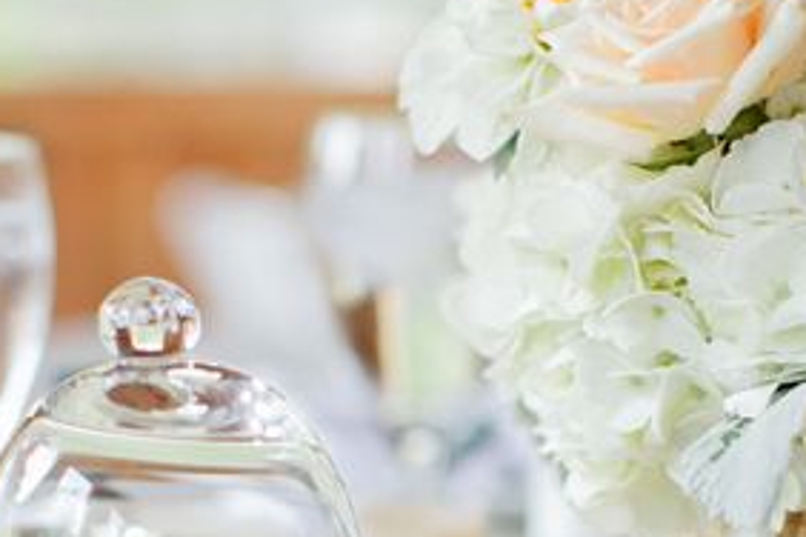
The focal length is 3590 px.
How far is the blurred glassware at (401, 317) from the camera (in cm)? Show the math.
Edges: (374, 113), (413, 458)
Physical span ≈ 13.3 cm
Apparent span = √((413 - 374)² + (458 - 113)²) = 347 px
Distance = focal length · physical span / apparent span = 3590 · 13.3 / 347 = 137.6 cm
